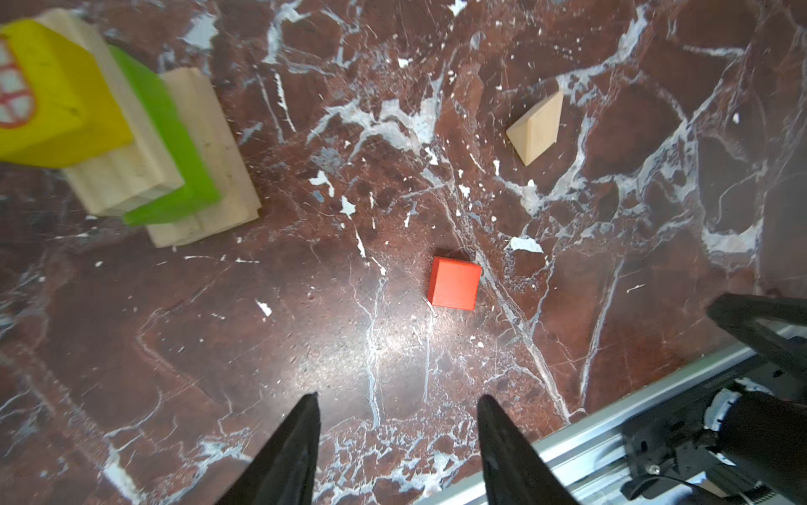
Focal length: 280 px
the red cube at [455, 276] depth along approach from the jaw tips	10.2 cm
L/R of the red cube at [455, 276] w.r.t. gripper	Right
